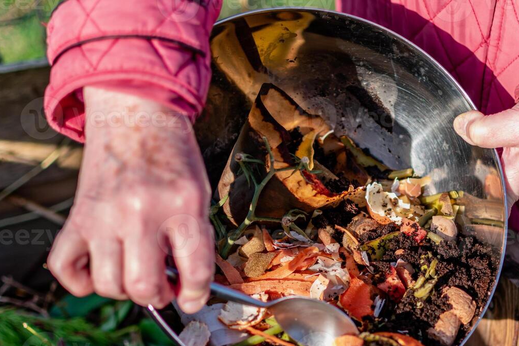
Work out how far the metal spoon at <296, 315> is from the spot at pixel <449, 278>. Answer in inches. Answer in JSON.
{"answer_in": 4.3}

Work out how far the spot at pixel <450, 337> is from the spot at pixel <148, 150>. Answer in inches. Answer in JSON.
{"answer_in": 8.9}

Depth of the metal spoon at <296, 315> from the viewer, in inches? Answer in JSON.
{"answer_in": 18.4}

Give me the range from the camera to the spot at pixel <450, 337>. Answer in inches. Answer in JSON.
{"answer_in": 18.2}

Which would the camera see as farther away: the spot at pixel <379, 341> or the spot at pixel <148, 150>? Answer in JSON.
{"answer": "spot at pixel <379, 341>"}

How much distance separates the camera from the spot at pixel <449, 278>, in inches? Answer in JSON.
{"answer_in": 19.2}

